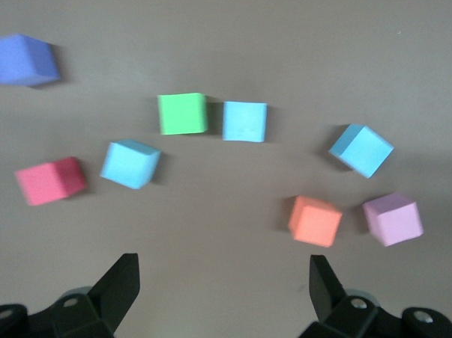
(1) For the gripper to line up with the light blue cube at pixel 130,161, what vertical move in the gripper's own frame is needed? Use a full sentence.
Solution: Viewed through the wrist-mounted camera, the light blue cube at pixel 130,161 is displaced vertically from the gripper's boresight by 0.036 m up.
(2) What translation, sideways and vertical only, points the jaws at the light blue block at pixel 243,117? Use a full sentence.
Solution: The gripper is lined up with the light blue block at pixel 243,117 once it moves 0.012 m right and 0.104 m up.
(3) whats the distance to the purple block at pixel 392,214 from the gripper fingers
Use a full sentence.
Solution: The gap from the gripper tips to the purple block at pixel 392,214 is around 0.406 m.
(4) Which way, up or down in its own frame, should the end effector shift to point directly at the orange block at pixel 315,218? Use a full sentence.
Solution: For pointing at the orange block at pixel 315,218, the required vertical shift in the gripper's own frame is down.
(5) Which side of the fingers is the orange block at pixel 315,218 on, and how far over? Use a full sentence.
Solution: Seen from the wrist camera, the orange block at pixel 315,218 is offset from the fingertips by 0.131 m right.
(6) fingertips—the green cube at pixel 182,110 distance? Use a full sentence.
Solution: The green cube at pixel 182,110 sits 0.320 m from the gripper's fingertips.
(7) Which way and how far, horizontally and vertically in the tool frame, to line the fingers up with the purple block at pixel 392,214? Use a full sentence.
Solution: The alignment correction needed for the purple block at pixel 392,214 in gripper coordinates is 0.257 m right and 0.052 m down.
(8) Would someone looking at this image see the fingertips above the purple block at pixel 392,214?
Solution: No.
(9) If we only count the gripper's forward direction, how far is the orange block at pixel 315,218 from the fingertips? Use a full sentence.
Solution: Ignoring sideways offset, the orange block at pixel 315,218 is ahead of the fingertips along the approach axis by 0.308 m.
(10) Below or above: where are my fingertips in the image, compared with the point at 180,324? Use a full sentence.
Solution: In the image, the fingertips are above the point at 180,324.
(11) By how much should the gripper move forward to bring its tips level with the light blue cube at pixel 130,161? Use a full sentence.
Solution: Moving straight along its axis, the tool tip reaches the level of the light blue cube at pixel 130,161 after 0.297 m.
